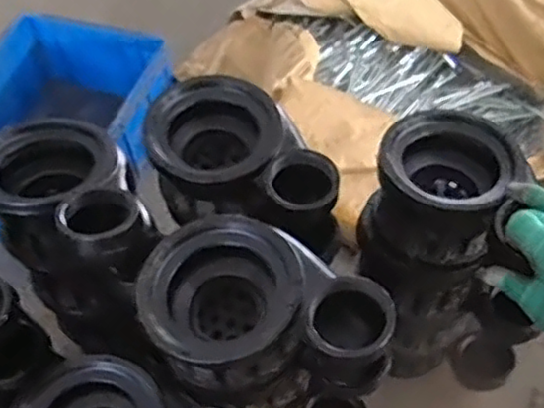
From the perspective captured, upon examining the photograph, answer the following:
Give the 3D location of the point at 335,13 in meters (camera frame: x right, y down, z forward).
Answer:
(0.110, -0.321, 1.164)

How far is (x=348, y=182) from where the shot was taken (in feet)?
3.354

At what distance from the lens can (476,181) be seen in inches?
27.03

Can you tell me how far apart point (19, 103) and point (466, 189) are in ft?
2.604

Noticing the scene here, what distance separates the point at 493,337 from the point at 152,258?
1.496 feet

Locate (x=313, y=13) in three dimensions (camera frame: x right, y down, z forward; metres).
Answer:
(0.075, -0.330, 1.198)

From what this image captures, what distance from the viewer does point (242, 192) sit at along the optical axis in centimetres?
69.0

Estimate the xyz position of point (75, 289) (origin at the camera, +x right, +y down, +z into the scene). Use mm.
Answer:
(-224, 100, 737)

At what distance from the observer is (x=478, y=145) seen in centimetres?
67.9

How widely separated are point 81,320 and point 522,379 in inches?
22.98

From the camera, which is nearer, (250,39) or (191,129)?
(191,129)

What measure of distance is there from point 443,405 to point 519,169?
14.04 inches

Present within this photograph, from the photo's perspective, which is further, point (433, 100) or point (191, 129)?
point (433, 100)

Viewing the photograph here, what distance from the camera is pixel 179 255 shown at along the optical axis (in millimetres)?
577

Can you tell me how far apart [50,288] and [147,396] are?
0.209m

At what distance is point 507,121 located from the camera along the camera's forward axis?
1125mm

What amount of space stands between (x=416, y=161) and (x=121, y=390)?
389 mm

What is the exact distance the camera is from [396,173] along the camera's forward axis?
25.18 inches

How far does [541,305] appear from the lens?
0.527m

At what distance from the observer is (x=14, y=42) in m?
1.140
